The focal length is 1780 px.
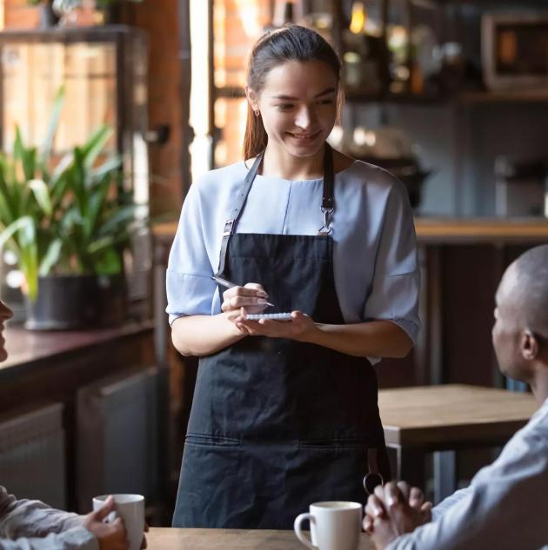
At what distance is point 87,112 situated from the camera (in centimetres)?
675

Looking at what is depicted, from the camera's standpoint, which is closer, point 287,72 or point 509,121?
point 287,72

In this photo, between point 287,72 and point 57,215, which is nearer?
point 287,72

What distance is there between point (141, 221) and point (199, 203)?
11.8 feet

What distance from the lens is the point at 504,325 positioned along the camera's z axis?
2.27 m

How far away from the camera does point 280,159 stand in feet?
10.2

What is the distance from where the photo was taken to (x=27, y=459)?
204 inches

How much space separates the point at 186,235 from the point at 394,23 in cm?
787

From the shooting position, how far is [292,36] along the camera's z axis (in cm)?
299

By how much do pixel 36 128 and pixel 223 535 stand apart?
174 inches

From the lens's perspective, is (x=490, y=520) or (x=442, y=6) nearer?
(x=490, y=520)

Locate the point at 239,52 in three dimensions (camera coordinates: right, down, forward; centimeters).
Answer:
(-17, -109, 874)

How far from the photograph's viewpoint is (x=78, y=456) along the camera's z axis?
599 cm

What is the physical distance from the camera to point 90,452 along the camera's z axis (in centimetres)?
599

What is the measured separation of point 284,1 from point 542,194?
198 cm

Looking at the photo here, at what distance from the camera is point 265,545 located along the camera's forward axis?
239 centimetres

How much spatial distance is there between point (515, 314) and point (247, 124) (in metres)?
1.09

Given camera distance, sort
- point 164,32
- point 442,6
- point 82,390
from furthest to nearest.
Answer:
point 442,6 → point 164,32 → point 82,390

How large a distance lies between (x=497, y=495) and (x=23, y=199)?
424 centimetres

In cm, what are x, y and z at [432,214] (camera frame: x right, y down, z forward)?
(94, -36, 1048)

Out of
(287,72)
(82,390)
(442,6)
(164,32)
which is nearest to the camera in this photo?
(287,72)

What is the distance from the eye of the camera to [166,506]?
7043 millimetres

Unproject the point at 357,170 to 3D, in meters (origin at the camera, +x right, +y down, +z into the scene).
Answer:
(0.14, -0.18, 3.06)
